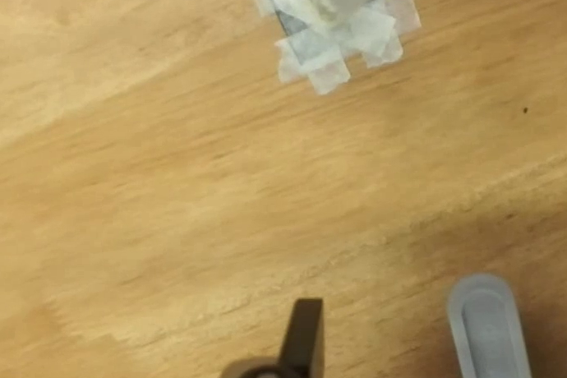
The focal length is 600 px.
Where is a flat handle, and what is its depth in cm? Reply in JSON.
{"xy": [495, 361], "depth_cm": 17.1}
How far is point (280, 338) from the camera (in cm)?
23.5
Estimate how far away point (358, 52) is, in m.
0.193
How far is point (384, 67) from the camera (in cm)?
19.5
